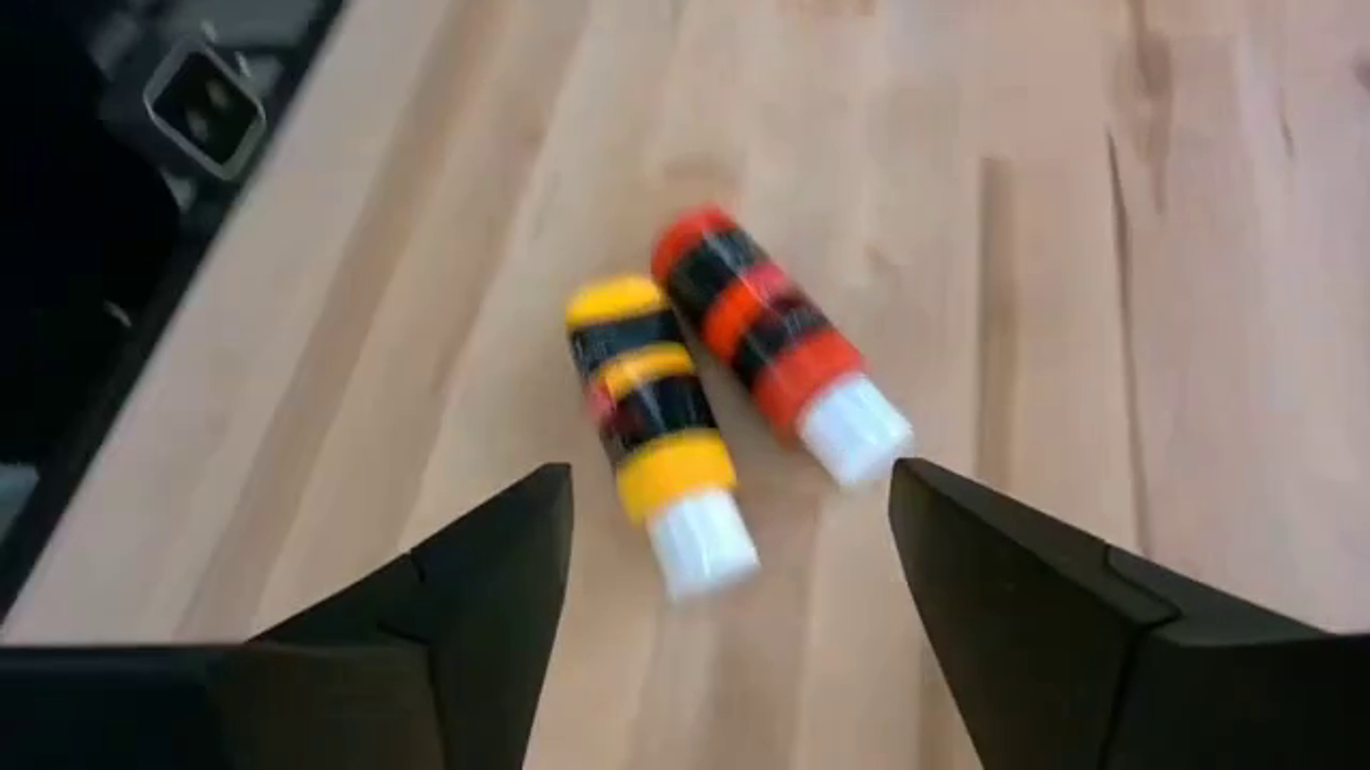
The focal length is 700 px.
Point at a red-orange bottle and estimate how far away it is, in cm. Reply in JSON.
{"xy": [763, 328], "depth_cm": 20.7}
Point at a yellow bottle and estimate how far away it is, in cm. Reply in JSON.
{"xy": [645, 392], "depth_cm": 20.4}
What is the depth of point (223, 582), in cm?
23.5
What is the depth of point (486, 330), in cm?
26.1
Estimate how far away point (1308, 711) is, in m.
0.047
